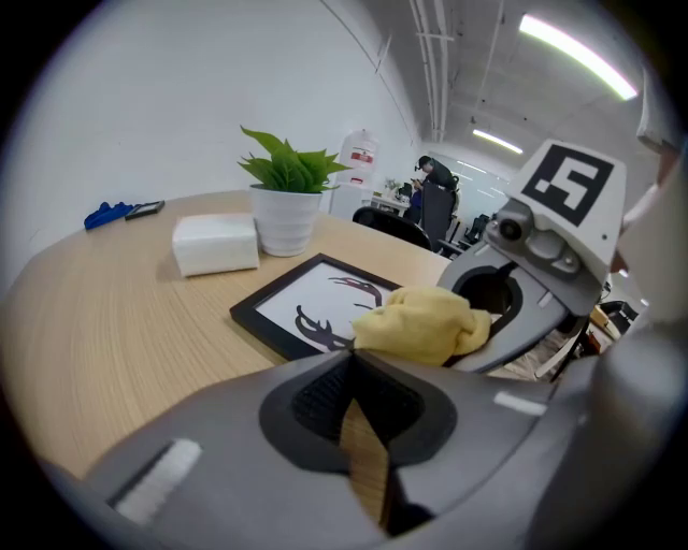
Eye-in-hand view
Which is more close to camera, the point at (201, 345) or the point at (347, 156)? the point at (201, 345)
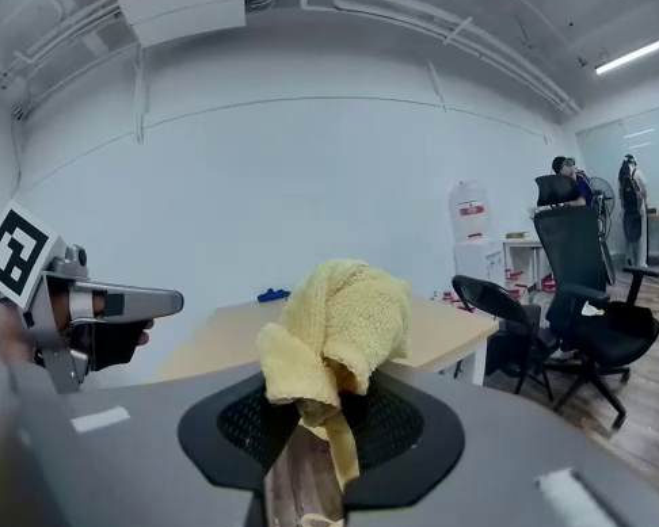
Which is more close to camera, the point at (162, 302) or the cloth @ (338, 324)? the cloth @ (338, 324)
